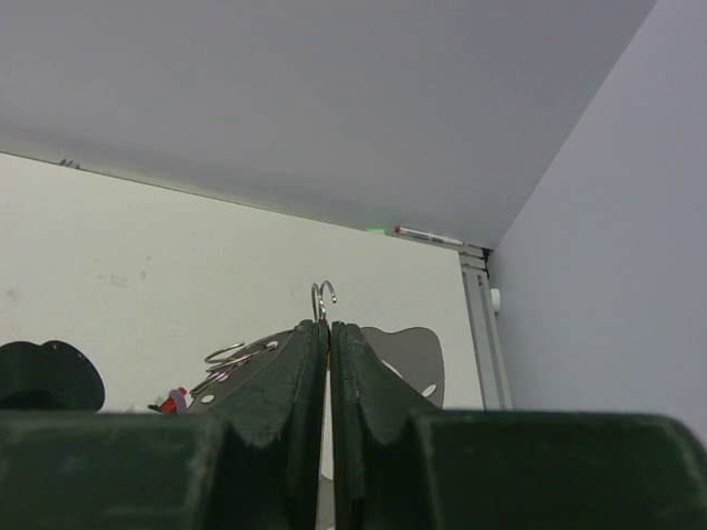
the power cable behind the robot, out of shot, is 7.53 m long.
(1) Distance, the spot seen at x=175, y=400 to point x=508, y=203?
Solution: 61.2 centimeters.
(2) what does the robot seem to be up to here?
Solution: it seems to be picking up or holding an item with metal hooks over a white table.
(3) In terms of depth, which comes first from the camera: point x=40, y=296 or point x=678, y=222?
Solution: Point x=678, y=222.
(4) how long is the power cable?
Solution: the power cable is 7.53 m long.
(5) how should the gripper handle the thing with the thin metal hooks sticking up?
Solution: grip it gently and lift slowly so the thin metal doesn't bend or snag on anything.
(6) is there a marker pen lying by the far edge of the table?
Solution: yes, there is
